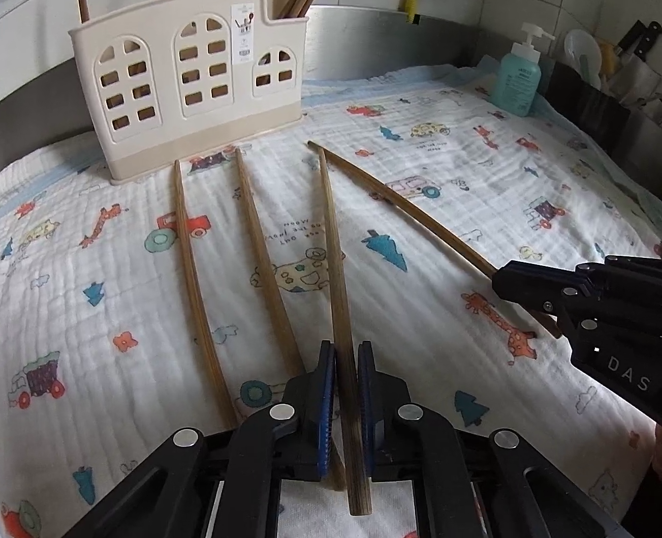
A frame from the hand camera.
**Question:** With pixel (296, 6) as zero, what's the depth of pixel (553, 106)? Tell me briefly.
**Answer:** Roughly 0.184 metres.

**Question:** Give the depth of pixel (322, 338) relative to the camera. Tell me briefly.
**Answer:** 0.140 metres from the camera.

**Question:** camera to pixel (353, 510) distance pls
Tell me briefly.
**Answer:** Around 0.089 metres.

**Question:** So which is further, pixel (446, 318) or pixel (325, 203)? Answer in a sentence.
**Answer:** Pixel (325, 203) is more distant.

